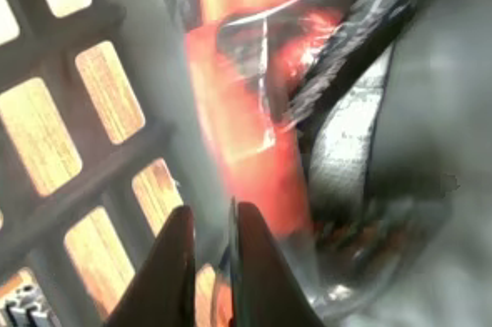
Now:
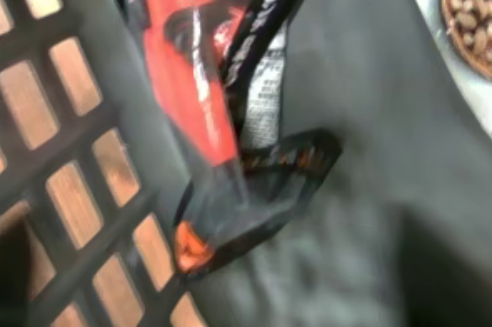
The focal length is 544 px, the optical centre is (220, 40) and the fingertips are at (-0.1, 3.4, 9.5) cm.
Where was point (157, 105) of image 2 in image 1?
[206, 138]
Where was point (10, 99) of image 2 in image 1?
[16, 128]
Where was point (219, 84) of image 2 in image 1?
[288, 119]
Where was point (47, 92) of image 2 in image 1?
[70, 116]
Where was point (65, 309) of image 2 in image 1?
out of view
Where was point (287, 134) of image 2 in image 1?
[377, 194]
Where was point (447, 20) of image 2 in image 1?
out of view
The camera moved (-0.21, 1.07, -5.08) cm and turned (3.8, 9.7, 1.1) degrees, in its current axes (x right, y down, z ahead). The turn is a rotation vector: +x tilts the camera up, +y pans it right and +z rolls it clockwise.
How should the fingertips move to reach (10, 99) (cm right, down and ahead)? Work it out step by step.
In image 1: (16, 128)
Lens distortion: small
Without the rotation = (16, 128) rotated by (-3.8, -9.7, -1.1) degrees = (-99, 180)
Shift in x = -99 - 10 = -109 px
Pixels from centre = -99 - 220 = -319 px
Depth = (focal length · move right - pixels from centre · move ahead) / shift = (544 · (-0.21) - (-319) · (-5.08)) / (-109) = (-114.24 - 1620.52) / (-109) = -1734.76 / (-109) = 15.9 cm
Right of the camera = (x - centre x) · depth / focal length = (10 - 220) · 15.9 / 544 = -6.1 cm
Down from the camera = (y - centre y) · depth / focal length = (99 - 40) · 15.9 / 544 = 1.7 cm
From the fingertips = (right, down, depth) - fingertips = (-6.1, 1.7, 15.9) - (-0.1, 3.4, 9.5) = (-6.0, -1.7, 6.4) cm
If I closed now, would that point be between the fingertips? no
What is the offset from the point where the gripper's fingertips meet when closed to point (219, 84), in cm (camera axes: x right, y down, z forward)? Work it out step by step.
In image 1: (288, 119)
Lens distortion: small
Without the rotation = (288, 119) rotated by (-3.8, -9.7, -1.1) degrees = (198, 155)
Shift in y = 155 - 84 = 71 px
Pixels from centre = 155 - 40 = 115 px
Depth = (focal length · move down - pixels from centre · move ahead) / shift = (544 · 1.07 - 115 · (-5.08)) / 71 = (582.08 - (-584.2)) / 71 = 1166.28 / 71 = 16.4 cm
Right of the camera = (x - centre x) · depth / focal length = (219 - 220) · 16.4 / 544 = 0.0 cm
Down from the camera = (y - centre y) · depth / focal length = (84 - 40) · 16.4 / 544 = 1.3 cm
From the fingertips = (right, down, depth) - fingertips = (0.0, 1.3, 16.4) - (-0.1, 3.4, 9.5) = (0.1, -2.1, 6.9) cm
If I closed now, would that point be between the fingertips? no
